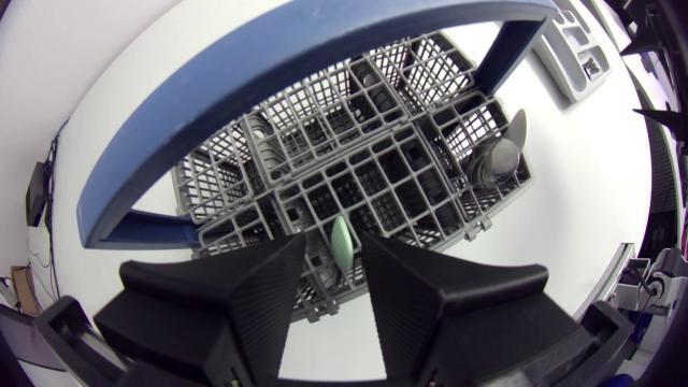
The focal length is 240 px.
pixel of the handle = (269, 86)
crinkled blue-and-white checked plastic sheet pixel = Crinkled blue-and-white checked plastic sheet not visible.
